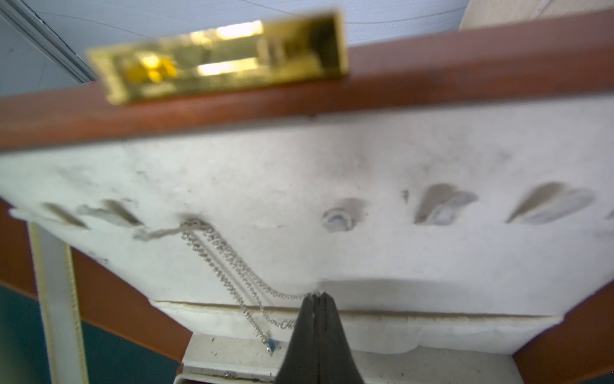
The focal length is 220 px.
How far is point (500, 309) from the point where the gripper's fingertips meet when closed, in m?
0.091

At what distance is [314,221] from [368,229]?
0.019m

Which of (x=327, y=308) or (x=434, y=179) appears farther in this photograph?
(x=327, y=308)

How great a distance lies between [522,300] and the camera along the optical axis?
0.312ft

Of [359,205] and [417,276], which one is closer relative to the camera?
[359,205]

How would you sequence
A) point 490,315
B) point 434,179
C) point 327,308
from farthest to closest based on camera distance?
point 490,315 > point 327,308 > point 434,179

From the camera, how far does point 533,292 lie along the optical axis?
3.51 inches

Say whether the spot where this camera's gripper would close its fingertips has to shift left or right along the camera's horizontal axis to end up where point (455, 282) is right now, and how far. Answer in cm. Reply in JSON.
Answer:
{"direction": "right", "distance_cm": 6.0}

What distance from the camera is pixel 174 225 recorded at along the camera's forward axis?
0.263 ft

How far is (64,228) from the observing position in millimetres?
85

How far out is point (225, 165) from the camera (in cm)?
6.0

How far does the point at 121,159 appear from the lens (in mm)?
60

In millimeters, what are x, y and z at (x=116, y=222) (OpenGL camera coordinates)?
(-74, -12, -81)

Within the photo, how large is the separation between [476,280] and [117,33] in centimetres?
70.4

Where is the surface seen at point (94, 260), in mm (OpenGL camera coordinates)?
(-104, -32, -103)

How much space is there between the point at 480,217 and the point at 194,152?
8.5 cm

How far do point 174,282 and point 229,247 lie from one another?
5.2cm

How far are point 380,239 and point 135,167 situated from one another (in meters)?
0.081

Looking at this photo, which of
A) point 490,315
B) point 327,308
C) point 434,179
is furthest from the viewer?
point 490,315

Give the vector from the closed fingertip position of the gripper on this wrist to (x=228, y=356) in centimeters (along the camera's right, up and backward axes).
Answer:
(-6.2, -6.5, -6.3)

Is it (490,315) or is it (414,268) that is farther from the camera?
(490,315)

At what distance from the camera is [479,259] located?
79 mm

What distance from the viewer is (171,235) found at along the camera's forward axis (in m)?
0.084

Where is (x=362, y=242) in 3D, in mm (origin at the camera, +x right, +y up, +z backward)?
(19, -19, -80)

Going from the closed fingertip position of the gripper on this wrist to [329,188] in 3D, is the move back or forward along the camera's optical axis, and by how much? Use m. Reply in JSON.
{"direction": "back", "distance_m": 0.032}

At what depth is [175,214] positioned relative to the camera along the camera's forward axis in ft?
0.249

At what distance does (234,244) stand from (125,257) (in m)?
0.056
